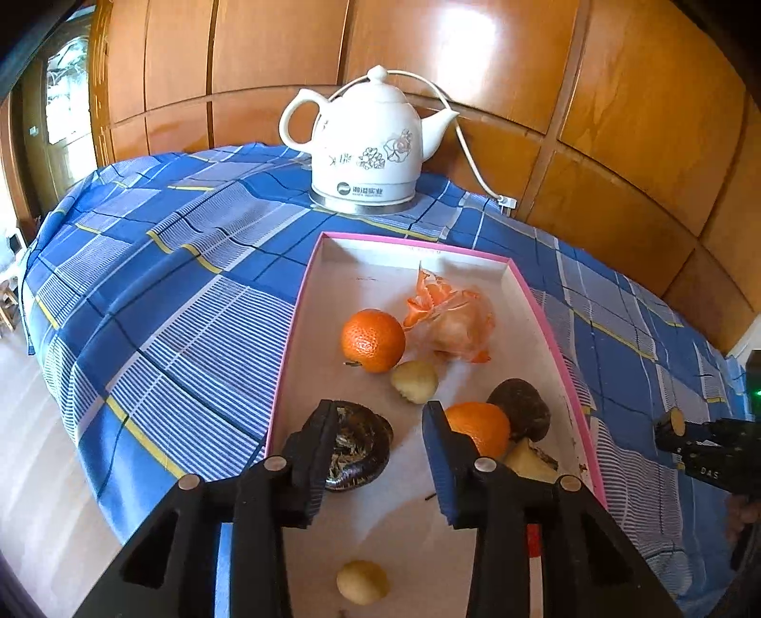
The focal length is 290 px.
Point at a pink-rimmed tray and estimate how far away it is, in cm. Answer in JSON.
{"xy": [304, 295], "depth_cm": 19.8}
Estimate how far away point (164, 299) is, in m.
0.20
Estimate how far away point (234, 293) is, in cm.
22.8
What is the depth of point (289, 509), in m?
0.07
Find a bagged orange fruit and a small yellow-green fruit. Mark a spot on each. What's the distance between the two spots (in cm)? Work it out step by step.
Bagged orange fruit: pixel (452, 323), depth ≈ 17.5 cm
Small yellow-green fruit: pixel (415, 381), depth ≈ 17.1 cm
Gap in the image plane ≈ 4.2 cm
Depth gap = 17.5 − 17.1 = 0.4 cm
Distance = √(gap in the image plane² + depth gap²) = √(4.2² + 0.4²) = 4.2 cm
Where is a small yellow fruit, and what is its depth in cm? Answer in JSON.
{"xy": [361, 581], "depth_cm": 9.1}
